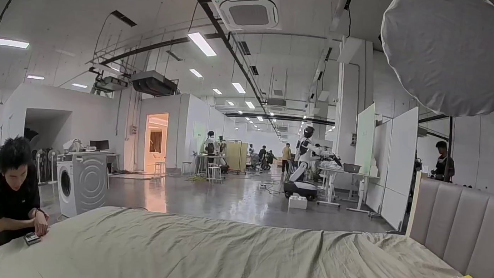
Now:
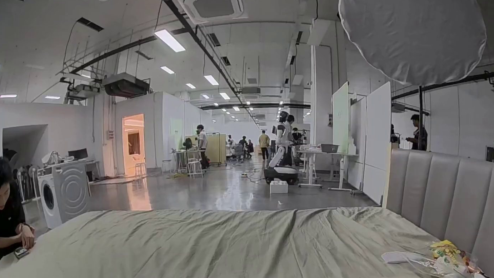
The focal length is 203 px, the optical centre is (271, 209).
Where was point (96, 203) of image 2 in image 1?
[112, 196]
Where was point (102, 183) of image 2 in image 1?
[120, 176]
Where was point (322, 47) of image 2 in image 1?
[350, 65]
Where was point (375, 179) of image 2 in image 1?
[394, 203]
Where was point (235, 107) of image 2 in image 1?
[259, 116]
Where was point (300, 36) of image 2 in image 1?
[329, 53]
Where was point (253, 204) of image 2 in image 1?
[268, 217]
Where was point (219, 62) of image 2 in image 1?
[247, 71]
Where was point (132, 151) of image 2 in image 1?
[153, 149]
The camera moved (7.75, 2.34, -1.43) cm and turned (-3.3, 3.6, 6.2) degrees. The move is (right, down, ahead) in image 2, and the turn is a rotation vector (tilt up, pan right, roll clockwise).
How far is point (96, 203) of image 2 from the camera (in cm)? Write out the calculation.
Same point in image 1: (112, 196)
Lens distortion: too large to triangulate
Depth by eye ≈ 320.4 cm
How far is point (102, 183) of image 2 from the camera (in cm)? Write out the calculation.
Same point in image 1: (120, 176)
Lens distortion: too large to triangulate
Depth by eye ≈ 504.6 cm
